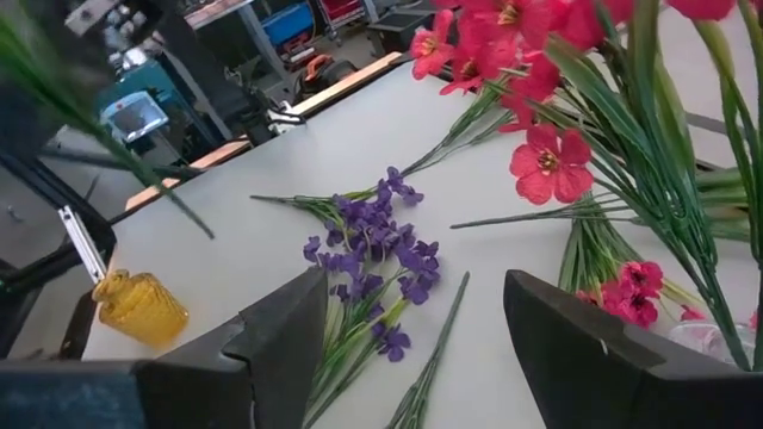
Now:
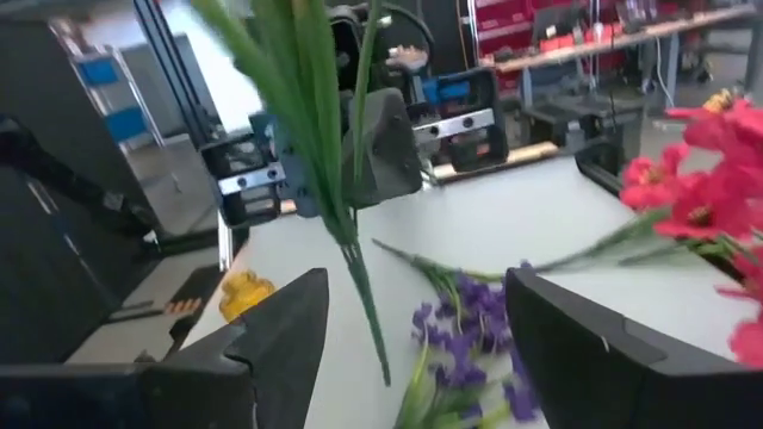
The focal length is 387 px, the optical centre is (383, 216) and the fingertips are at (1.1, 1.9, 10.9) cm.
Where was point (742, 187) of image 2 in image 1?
[483, 34]
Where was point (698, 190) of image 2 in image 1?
[460, 47]
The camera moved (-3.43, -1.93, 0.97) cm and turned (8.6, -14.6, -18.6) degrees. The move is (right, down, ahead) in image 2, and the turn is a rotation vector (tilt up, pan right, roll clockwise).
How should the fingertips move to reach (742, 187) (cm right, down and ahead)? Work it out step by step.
Same point in image 1: (483, 34)
Lens distortion: small
Corrected for the turn = (483, 34) rotated by (-8.6, 14.6, 18.6) degrees = (638, 142)
Disparity in x = 638 - 742 = -104 px
Pixels from centre = 638 - 383 = 255 px
Depth = (focal length * move right - pixels from centre * move ahead) / disparity = (387 * (-3.43) - 255 * 0.97) / (-104) = (-1327.41 - 247.35) / (-104) = -1574.76 / (-104) = 15.1 cm
Right of the camera: about 14.2 cm
Down from the camera: about -1.2 cm
From the fingertips = (right, down, depth) - fingertips = (14.2, -1.2, 15.1) - (1.1, 1.9, 10.9) = (13.1, -3.1, 4.2) cm
Between the fingers? no
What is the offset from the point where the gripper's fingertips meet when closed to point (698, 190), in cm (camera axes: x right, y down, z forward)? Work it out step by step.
Same point in image 1: (460, 47)
Lens distortion: small
Corrected for the turn = (460, 47) rotated by (-8.6, 14.6, 18.6) degrees = (608, 149)
Disparity in x = 608 - 698 = -90 px
Pixels from centre = 608 - 383 = 225 px
Depth = (focal length * move right - pixels from centre * move ahead) / disparity = (387 * (-3.43) - 225 * 0.97) / (-90) = (-1327.41 - 218.25) / (-90) = -1545.66 / (-90) = 17.2 cm
Right of the camera: about 14.2 cm
Down from the camera: about -1.2 cm
From the fingertips = (right, down, depth) - fingertips = (14.2, -1.2, 17.2) - (1.1, 1.9, 10.9) = (13.1, -3.1, 6.3) cm
Between the fingers? no
